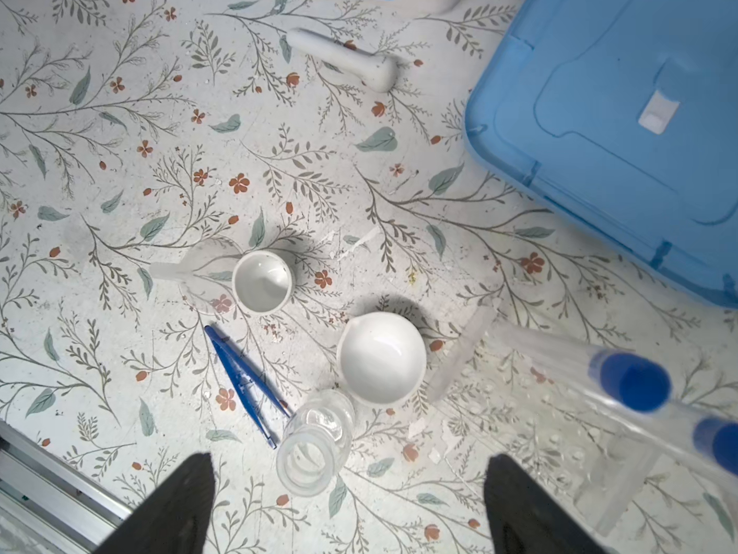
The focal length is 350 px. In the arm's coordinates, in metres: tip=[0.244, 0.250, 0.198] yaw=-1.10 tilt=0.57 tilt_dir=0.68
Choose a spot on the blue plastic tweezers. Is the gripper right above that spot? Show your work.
Blue plastic tweezers: pixel (236, 376)
Going straight down, the gripper lands at: (375, 365)
Offset right in the image ≈ -0.113 m
Offset up in the image ≈ -0.011 m
Image right, in the arm's axes = (cos(yaw), sin(yaw)) = (cos(-1.10), sin(-1.10)) = (0.454, -0.891)
Image up, in the arm's axes = (-sin(yaw), cos(yaw)) = (0.891, 0.454)
Move = offset right · image right + offset up · image up = -0.113 · (0.454, -0.891) + (-0.011) · (0.891, 0.454) = (-0.061, 0.096) m
Target = tip + move = (0.244, 0.250) + (-0.061, 0.096) = (0.183, 0.346) m
Distance to move = √((-0.061)² + 0.096²) = 0.114 m
Lined up (within 0.02 m)? 0.114 ≥ 0.02, so no
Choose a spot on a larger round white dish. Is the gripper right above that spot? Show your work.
Larger round white dish: pixel (381, 356)
Going straight down, the gripper lands at: (375, 365)
Offset right in the image ≈ 0.004 m
Offset up in the image ≈ 0.007 m
Image right, in the arm's axes = (cos(yaw), sin(yaw)) = (cos(-1.10), sin(-1.10)) = (0.454, -0.891)
Image up, in the arm's axes = (-sin(yaw), cos(yaw)) = (0.891, 0.454)
Move = offset right · image right + offset up · image up = 0.004 · (0.454, -0.891) + 0.007 · (0.891, 0.454) = (0.008, 0.000) m
Target = tip + move = (0.244, 0.250) + (0.008, 0.000) = (0.252, 0.250) m
Distance to move = √(0.008² + 0.000²) = 0.008 m
Lined up (within 0.02 m)? 0.008 < 0.02, so yes
